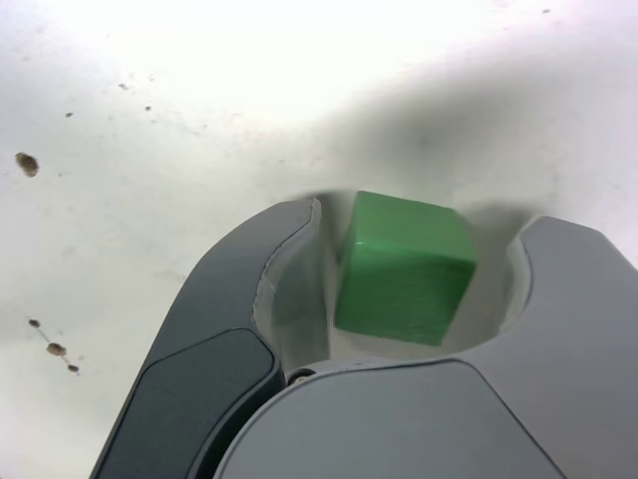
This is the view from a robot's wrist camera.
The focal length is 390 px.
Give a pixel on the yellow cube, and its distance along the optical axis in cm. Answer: I can't tell, because I don't see any yellow cube.
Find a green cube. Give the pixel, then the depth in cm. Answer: x=404, y=270, 12 cm
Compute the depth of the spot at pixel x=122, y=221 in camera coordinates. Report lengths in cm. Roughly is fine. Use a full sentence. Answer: The scene depth at the spot at pixel x=122, y=221 is 18 cm.
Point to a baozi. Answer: I can't find the baozi in this picture.
